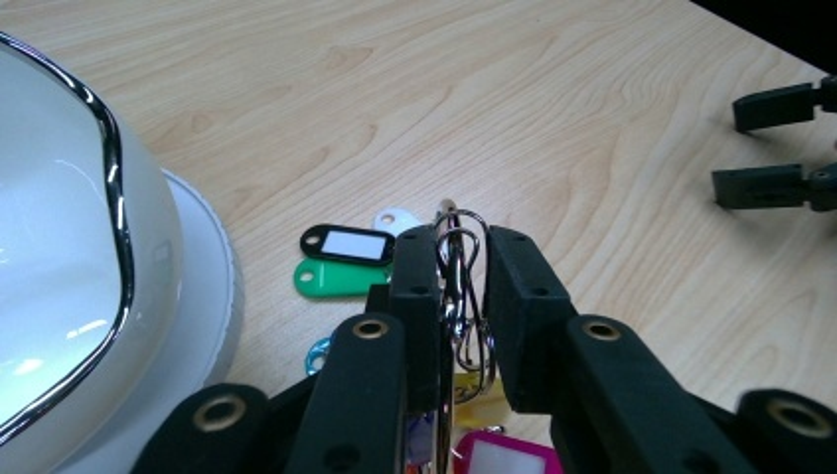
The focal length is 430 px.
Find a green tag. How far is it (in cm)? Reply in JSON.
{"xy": [326, 279], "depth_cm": 19.3}
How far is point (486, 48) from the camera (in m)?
0.310
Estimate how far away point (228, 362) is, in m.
0.168
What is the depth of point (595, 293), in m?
0.208
